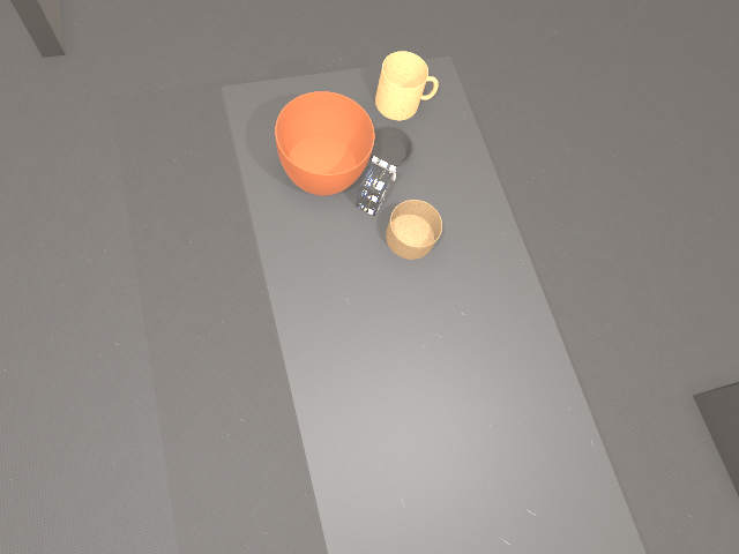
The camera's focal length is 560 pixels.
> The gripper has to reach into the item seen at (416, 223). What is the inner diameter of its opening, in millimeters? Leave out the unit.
102
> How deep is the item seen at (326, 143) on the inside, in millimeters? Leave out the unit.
116
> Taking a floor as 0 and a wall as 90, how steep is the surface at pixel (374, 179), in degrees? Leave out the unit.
0
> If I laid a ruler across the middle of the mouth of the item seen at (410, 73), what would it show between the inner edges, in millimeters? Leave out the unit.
96
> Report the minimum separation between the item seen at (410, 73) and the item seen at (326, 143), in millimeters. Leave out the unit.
100
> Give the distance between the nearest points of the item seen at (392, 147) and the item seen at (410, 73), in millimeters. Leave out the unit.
38
